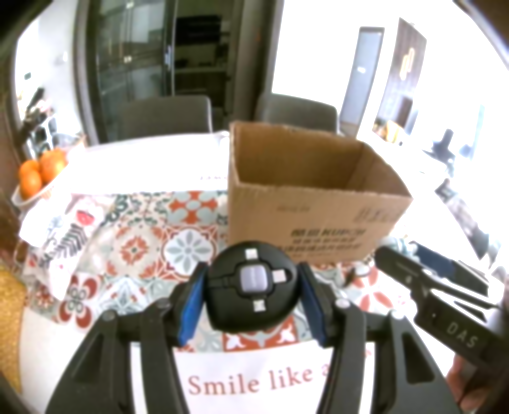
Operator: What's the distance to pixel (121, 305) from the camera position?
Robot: It's about 20.6 cm away.
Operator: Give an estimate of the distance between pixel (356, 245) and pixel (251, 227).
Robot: approx 16.3 cm
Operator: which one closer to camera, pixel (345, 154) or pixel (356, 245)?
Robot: Pixel (356, 245) is nearer the lens.
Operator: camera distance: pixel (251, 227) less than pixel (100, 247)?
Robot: yes
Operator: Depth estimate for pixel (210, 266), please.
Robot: Approximately 10.6 cm.
